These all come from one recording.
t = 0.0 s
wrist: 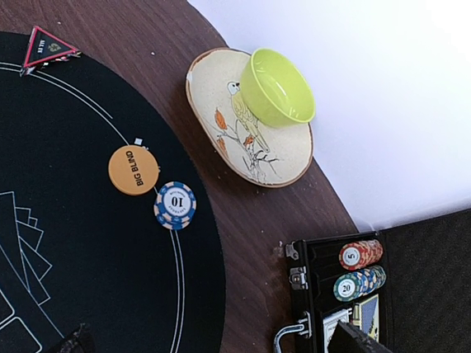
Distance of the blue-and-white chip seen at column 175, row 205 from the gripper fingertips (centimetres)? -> 18.0
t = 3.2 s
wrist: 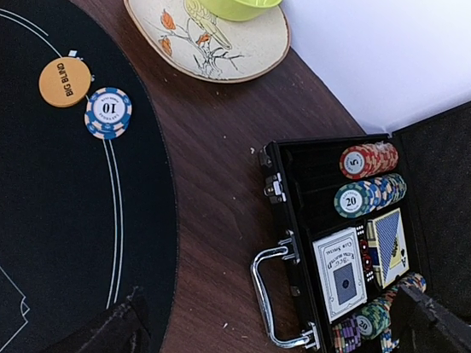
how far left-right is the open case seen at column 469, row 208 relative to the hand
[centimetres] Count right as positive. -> 25.5
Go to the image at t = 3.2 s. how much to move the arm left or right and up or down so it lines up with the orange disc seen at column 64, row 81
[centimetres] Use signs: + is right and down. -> -17.8, -6.4
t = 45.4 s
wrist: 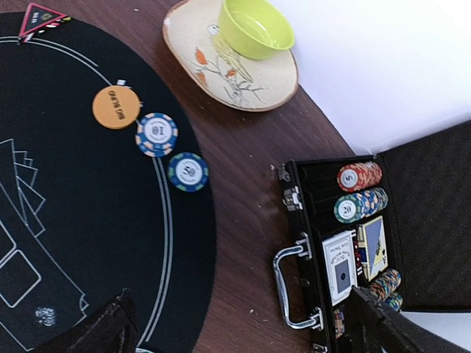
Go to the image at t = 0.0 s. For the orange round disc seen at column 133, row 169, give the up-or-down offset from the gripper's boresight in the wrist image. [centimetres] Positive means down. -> -0.8
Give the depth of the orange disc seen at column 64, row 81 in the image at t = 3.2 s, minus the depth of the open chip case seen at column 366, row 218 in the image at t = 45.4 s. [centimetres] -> -14.7
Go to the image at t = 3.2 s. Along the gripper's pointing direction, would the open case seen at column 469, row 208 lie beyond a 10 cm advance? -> Yes.
